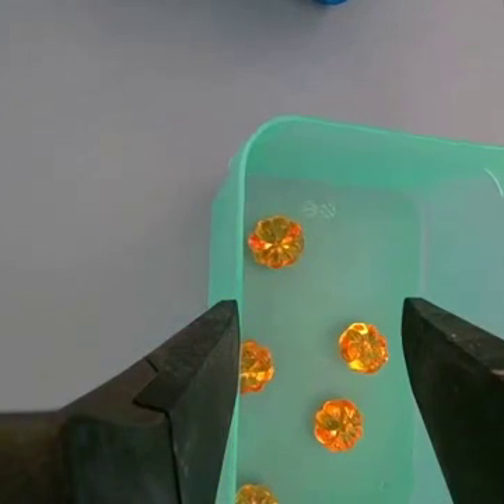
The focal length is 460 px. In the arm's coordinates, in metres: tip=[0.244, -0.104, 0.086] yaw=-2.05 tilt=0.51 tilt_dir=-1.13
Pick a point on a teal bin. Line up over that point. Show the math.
Teal bin: pixel (382, 252)
Where the gripper would land: (234, 302)
Offset right in the picture ~ 0.074 m
Offset up in the picture ~ 0.023 m
Picture right, in the arm's axes = (cos(yaw), sin(yaw)) = (cos(-2.05), sin(-2.05)) = (-0.461, -0.887)
Picture up, in the arm's axes = (-sin(yaw), cos(yaw)) = (0.887, -0.461)
Move = offset right * picture right + offset up * picture up = 0.074 * (-0.461, -0.887) + 0.023 * (0.887, -0.461) = (-0.014, -0.076) m
Goal = tip + move = (0.244, -0.104) + (-0.014, -0.076) = (0.230, -0.180) m
Length of the move = sqrt((-0.014)**2 + (-0.076)**2) = 0.077 m
Lined up before the move (within 0.02 m)? 0.077 >= 0.02, so no
